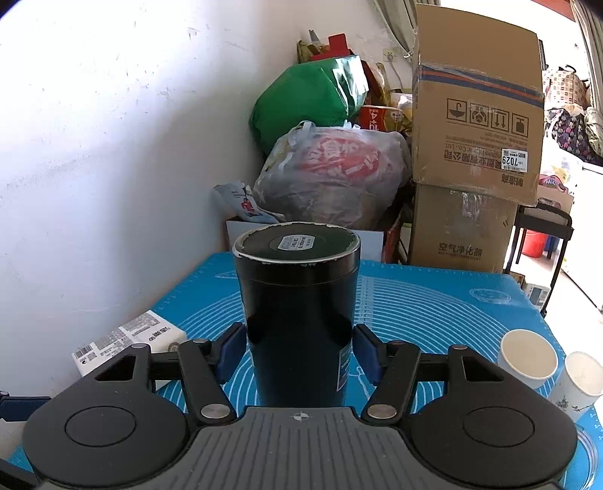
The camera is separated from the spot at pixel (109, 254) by 346 millimeters.
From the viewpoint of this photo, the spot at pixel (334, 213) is 587 millimeters away.
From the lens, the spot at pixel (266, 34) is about 719 millimeters away.
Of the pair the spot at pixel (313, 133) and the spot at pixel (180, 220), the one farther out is the spot at pixel (313, 133).
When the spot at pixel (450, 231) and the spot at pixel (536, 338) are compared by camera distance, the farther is the spot at pixel (450, 231).
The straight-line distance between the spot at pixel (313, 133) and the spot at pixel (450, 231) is 384 millimeters.
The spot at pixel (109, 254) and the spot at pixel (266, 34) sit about 870 millimeters from each other.
